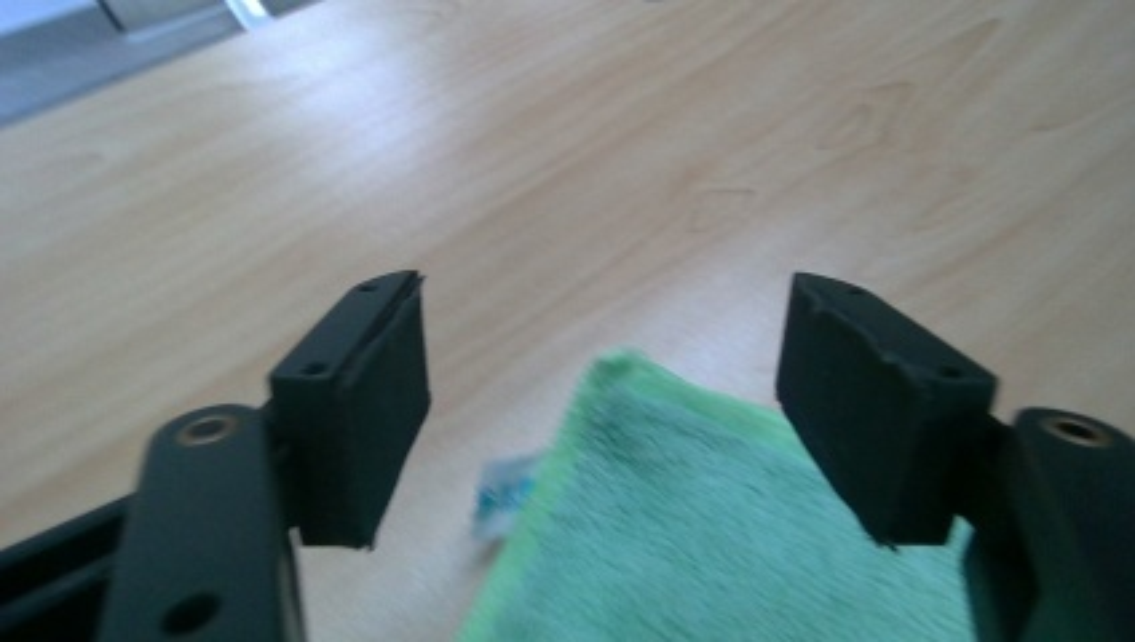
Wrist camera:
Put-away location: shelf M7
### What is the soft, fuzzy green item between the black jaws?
Cloth

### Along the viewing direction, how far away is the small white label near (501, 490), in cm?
16.2 centimetres

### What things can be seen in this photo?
Green cloth, cloth tag, wooden surface, black gripper fingers

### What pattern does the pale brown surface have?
It has a wood grain pattern with streaks running diagonally.

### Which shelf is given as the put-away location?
The put-away location is shelf M7.

